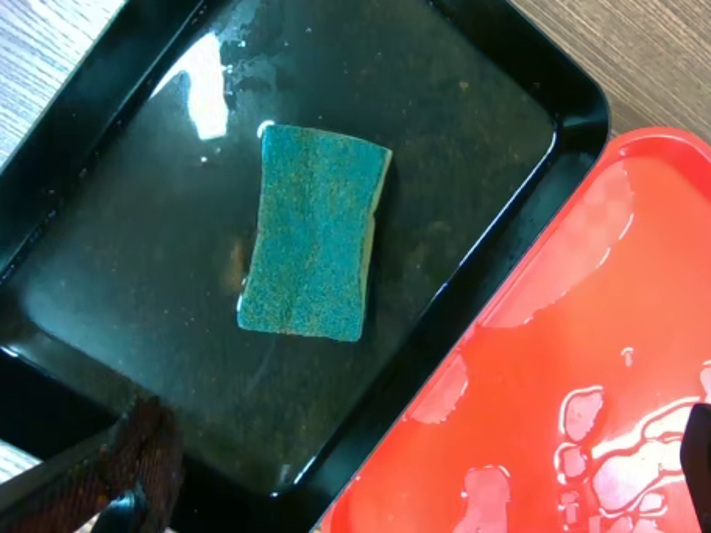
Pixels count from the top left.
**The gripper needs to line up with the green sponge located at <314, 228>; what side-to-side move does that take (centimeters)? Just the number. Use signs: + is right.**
-5.1

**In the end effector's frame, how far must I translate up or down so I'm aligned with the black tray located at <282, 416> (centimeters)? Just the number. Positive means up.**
-11.8

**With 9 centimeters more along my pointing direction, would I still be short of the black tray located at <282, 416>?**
yes

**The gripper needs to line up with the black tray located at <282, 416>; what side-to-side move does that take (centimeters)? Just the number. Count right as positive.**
-7.6

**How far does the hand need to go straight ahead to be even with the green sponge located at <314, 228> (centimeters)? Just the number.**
13.4

